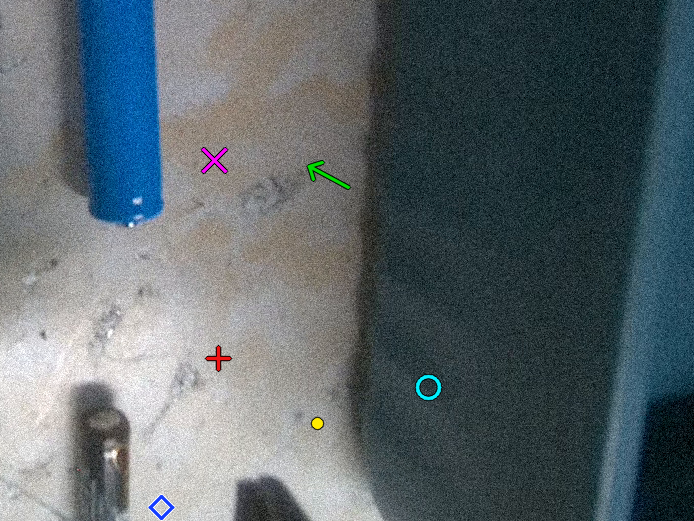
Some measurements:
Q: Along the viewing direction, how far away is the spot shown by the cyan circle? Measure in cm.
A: 14.3 cm.
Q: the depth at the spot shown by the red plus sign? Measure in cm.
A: 15.2 cm.
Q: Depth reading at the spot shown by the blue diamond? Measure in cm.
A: 15.4 cm.
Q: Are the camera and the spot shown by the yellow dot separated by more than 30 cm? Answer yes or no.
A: No.
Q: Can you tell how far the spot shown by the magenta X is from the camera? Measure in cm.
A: 13.7 cm.
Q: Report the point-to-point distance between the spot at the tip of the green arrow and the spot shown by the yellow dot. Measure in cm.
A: 5.7 cm.
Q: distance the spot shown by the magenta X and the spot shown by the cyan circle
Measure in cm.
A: 5.5 cm.
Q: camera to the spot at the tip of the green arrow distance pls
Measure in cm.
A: 15.0 cm.
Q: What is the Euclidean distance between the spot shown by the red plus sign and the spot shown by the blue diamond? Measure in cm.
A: 3.3 cm.
